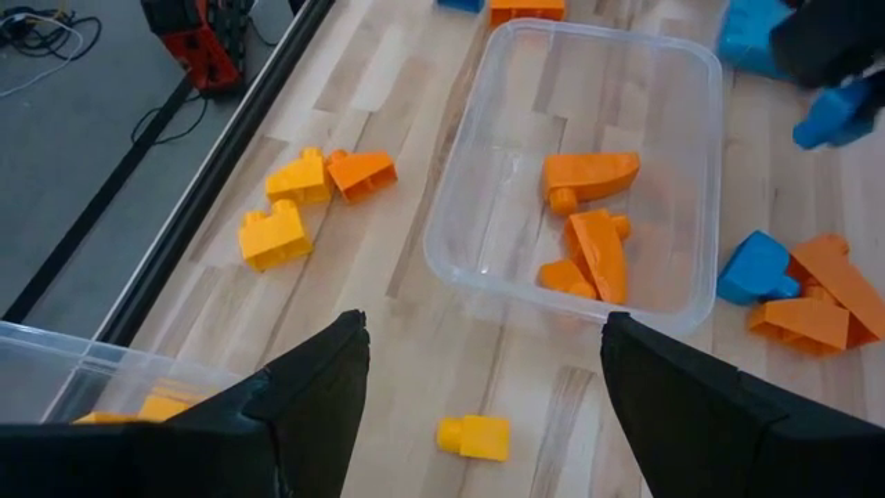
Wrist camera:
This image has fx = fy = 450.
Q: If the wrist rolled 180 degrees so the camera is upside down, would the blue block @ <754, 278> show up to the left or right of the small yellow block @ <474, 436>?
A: left
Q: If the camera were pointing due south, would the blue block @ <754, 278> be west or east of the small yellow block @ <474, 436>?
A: west
